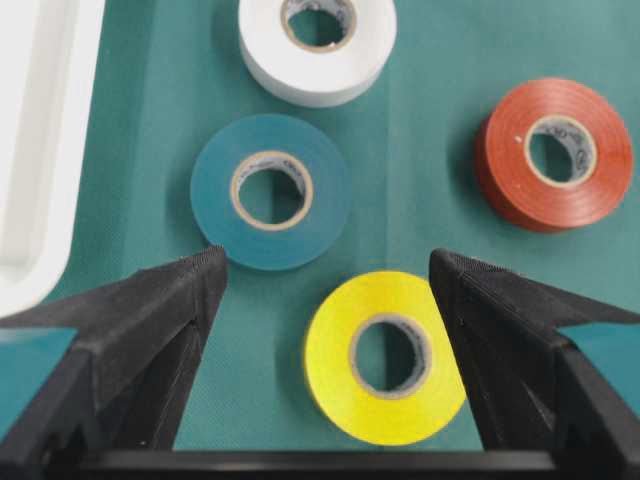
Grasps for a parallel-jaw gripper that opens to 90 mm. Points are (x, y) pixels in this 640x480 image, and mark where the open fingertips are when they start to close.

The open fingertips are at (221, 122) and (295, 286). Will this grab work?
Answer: Yes

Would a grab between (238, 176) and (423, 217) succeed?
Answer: No

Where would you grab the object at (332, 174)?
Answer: [[175, 173], [363, 222]]

